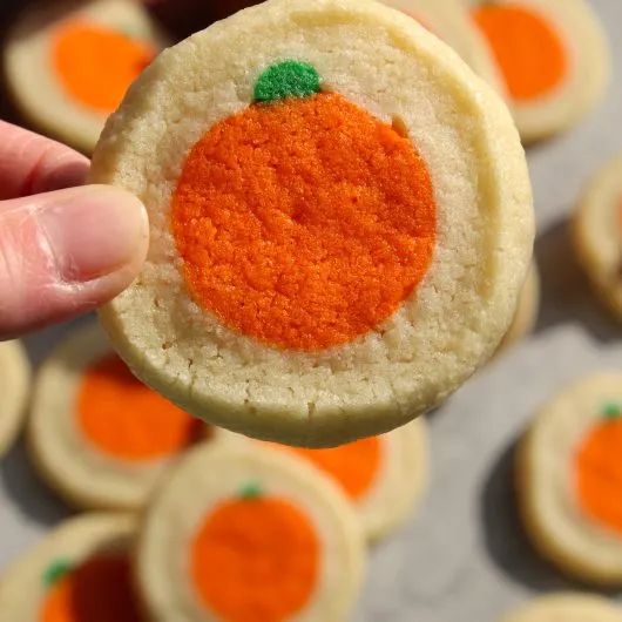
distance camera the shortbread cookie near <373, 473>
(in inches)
about 13.5 in
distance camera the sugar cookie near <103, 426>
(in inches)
about 13.4 in
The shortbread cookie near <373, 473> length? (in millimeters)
about 57 mm
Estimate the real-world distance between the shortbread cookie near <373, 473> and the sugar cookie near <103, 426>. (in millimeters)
about 74 mm
